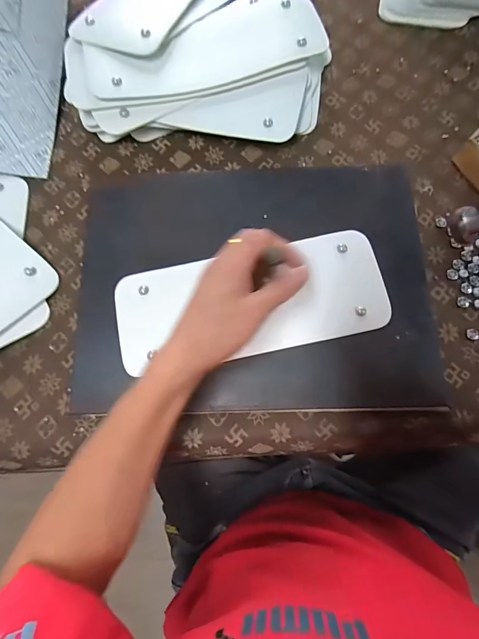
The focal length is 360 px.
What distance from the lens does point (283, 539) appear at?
1.186 feet

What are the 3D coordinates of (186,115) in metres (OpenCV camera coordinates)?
(-0.067, -0.254, 0.446)

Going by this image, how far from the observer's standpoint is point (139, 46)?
1.446 feet

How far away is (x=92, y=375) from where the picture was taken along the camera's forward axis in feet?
1.304

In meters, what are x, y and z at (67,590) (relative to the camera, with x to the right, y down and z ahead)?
(-0.114, 0.179, 0.235)

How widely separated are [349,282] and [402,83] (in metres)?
0.297

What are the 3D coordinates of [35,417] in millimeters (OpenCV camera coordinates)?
(-226, 108, 395)

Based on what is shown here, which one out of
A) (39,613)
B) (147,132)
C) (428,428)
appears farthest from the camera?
(147,132)

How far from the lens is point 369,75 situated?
480 mm

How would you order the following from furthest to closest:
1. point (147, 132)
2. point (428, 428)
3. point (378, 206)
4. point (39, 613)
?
point (147, 132) > point (378, 206) > point (428, 428) > point (39, 613)

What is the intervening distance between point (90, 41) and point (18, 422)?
462 millimetres

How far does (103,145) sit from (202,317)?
329 mm

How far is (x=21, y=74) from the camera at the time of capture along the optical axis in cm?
46.3

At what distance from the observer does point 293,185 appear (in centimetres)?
44.5

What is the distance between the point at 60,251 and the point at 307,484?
444 mm

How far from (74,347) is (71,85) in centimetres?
32.3

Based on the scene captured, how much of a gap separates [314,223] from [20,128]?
40.1cm

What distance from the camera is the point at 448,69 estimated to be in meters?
0.474

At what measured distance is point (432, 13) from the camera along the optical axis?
47.7 centimetres

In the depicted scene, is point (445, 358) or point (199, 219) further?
point (199, 219)

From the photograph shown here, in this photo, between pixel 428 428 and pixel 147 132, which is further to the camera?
pixel 147 132

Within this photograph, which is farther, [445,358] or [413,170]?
[413,170]

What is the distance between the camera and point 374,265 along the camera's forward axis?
0.408 meters
